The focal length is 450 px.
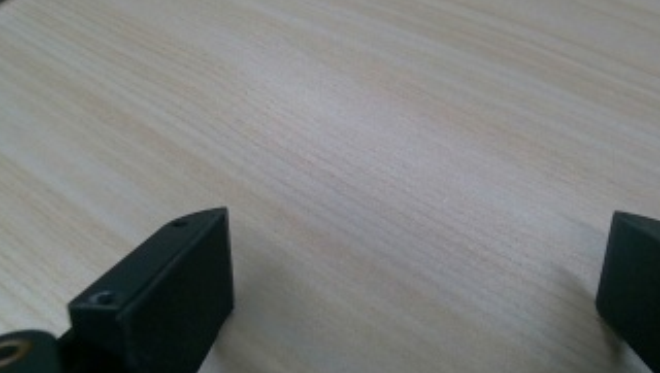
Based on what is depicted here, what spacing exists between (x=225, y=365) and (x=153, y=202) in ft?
0.151

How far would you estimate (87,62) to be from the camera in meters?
0.144

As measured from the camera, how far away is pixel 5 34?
15.3 centimetres

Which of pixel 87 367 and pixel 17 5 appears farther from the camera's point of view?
pixel 17 5

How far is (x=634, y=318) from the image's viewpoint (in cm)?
7.5

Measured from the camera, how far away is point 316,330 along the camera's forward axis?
0.323ft

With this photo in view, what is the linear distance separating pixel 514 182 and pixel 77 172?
0.115m

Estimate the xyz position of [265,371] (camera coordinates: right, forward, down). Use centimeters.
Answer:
(-1.4, 9.5, 3.9)

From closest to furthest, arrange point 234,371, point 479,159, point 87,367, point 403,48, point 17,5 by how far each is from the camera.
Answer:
point 87,367 < point 234,371 < point 479,159 < point 403,48 < point 17,5

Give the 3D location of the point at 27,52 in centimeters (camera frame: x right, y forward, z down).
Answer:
(-9.3, 14.8, -4.2)

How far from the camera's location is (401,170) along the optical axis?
4.61 inches

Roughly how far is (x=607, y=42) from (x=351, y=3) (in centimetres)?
8.3

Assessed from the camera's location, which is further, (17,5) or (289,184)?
(17,5)

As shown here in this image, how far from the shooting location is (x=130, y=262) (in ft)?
0.216

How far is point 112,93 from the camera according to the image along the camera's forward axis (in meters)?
0.137

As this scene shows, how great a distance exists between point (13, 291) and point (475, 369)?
106mm

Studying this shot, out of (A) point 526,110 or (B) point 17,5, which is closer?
(A) point 526,110

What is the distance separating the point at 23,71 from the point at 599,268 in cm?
17.1

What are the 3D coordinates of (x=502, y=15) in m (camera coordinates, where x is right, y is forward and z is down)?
(0.057, 0.144, -0.056)

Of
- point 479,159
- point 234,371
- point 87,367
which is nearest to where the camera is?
point 87,367

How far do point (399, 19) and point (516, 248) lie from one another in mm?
84

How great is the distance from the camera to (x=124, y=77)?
140mm

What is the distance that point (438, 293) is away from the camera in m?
0.100
